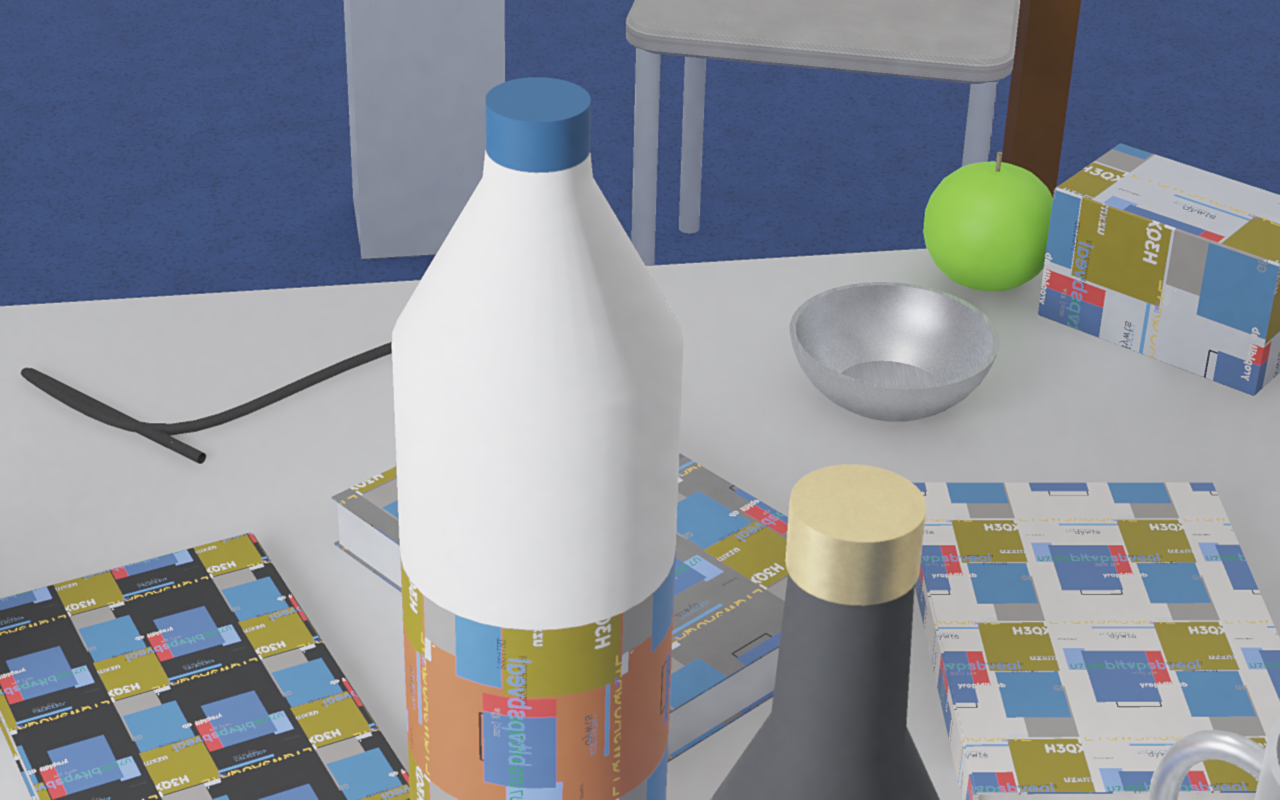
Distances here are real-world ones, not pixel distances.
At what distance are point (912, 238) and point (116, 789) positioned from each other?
95.47 inches

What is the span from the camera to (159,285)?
9.919 feet

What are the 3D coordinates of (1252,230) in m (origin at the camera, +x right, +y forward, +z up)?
(0.293, 1.113, 0.081)

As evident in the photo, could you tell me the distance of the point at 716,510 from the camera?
98.9 cm

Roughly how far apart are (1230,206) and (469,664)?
56.4 centimetres

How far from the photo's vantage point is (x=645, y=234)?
275.6 centimetres

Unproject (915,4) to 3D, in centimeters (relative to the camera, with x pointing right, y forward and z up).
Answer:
(31.9, 269.2, 45.8)

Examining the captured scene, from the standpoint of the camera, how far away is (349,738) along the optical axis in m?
0.877

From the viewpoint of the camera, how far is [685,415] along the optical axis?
1.098 m

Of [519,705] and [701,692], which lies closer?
[519,705]

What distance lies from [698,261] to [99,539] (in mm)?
2145

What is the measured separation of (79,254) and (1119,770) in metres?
2.431

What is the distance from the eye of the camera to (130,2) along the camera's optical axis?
3809 mm

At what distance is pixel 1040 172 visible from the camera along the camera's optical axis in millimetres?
3067

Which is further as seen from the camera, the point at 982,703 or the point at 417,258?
the point at 417,258

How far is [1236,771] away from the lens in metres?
0.865

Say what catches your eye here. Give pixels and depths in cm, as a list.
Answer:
- bowl (893, 348): 113.9 cm

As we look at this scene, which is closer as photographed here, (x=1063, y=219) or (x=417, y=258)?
(x=1063, y=219)
